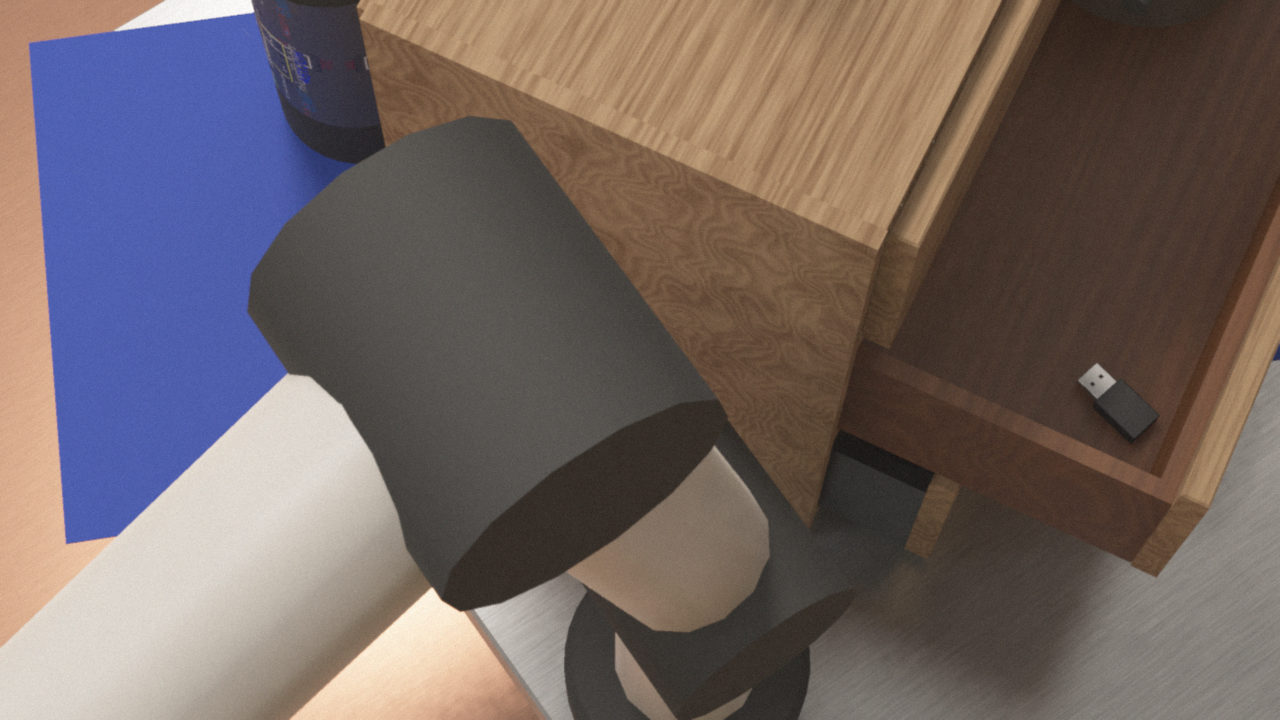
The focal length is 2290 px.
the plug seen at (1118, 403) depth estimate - 98.4 centimeters
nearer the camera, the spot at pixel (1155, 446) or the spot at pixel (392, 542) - the spot at pixel (392, 542)
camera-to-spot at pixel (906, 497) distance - 102.6 centimeters
